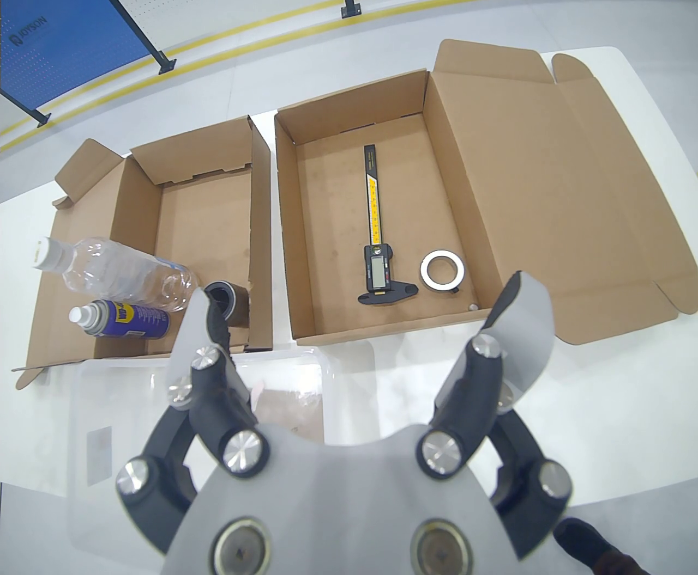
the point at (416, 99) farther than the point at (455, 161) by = 2.3 in
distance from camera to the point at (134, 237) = 15.0 in
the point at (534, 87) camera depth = 13.3 in
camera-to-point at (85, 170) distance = 16.0 in
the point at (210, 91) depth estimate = 68.0 in
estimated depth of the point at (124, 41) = 67.3 in
